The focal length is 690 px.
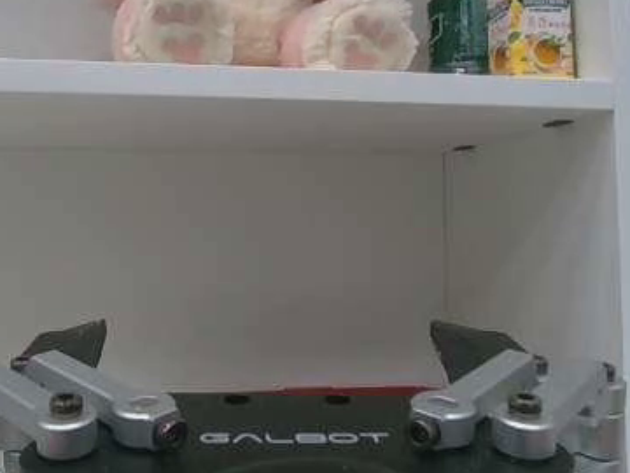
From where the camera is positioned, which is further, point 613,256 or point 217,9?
point 613,256

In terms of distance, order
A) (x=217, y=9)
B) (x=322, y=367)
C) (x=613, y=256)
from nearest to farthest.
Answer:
(x=217, y=9) → (x=613, y=256) → (x=322, y=367)

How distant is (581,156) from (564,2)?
0.331 feet

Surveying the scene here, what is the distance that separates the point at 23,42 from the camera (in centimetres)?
56.1

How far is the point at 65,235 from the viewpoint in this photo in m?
0.574

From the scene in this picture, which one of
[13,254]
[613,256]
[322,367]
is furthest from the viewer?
[322,367]

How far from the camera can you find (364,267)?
2.106 feet

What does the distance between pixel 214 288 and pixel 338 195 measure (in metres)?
0.141

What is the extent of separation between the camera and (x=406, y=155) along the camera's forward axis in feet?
2.134

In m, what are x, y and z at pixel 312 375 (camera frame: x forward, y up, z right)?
(0.631, -0.124, -0.004)

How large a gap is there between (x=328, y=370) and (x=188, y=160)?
0.227 meters

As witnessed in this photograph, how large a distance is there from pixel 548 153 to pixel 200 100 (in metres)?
0.256

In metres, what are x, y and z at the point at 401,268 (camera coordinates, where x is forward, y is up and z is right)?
(0.651, -0.029, 0.078)

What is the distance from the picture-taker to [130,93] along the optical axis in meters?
0.355

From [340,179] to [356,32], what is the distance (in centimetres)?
23.6

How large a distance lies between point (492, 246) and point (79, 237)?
34.5 centimetres

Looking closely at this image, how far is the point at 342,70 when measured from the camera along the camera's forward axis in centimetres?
38.4

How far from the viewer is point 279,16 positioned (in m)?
0.465

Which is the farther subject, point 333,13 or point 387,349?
point 387,349

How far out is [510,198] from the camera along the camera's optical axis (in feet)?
1.796

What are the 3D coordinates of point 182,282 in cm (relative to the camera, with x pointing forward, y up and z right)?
(60.0, -4.0, -11.7)

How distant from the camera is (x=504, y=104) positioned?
0.408m

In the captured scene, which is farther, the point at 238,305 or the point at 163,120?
the point at 238,305
